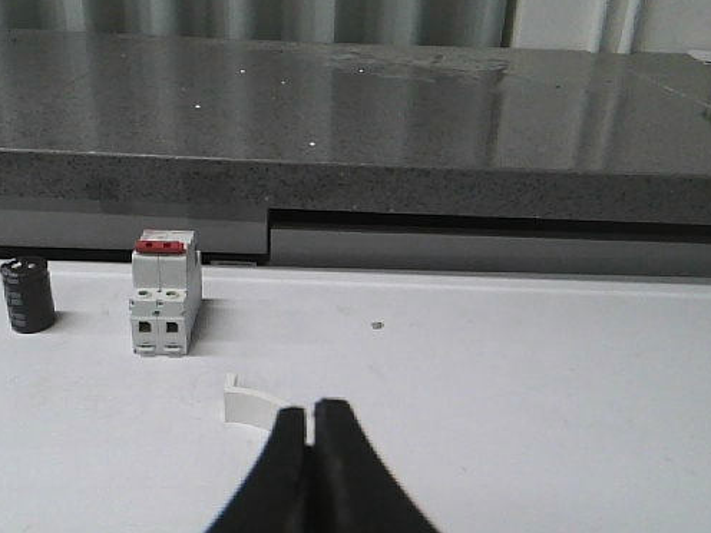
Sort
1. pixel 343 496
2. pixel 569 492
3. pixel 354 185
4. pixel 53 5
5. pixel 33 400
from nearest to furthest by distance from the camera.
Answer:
pixel 343 496, pixel 569 492, pixel 33 400, pixel 354 185, pixel 53 5

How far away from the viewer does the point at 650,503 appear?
1.225ft

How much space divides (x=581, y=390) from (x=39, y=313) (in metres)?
0.362

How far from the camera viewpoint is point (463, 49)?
3.467ft

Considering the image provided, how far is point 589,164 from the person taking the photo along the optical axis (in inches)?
22.23

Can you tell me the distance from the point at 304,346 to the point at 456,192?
17.1cm

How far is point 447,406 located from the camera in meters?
0.436

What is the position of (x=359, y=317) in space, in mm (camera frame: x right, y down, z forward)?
(3, 38, 525)

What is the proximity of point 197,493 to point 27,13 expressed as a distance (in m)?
0.943

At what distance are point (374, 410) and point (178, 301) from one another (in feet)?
0.462

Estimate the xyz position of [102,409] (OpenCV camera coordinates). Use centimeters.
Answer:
(-14.9, 8.4, 40.9)

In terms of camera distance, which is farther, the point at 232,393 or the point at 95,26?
the point at 95,26

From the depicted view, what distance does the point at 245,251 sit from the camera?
586 mm

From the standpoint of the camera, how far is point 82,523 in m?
0.333

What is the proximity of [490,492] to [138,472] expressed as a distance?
0.184 m

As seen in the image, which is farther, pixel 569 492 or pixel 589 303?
pixel 589 303

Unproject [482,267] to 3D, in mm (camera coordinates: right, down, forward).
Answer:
(106, 1, 603)

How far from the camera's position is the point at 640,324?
1.777 feet

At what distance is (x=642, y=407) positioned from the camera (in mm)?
447

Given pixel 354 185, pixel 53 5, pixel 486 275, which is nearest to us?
pixel 354 185

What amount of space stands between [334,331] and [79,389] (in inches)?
6.92

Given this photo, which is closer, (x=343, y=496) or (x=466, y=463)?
(x=343, y=496)

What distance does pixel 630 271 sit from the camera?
612 millimetres
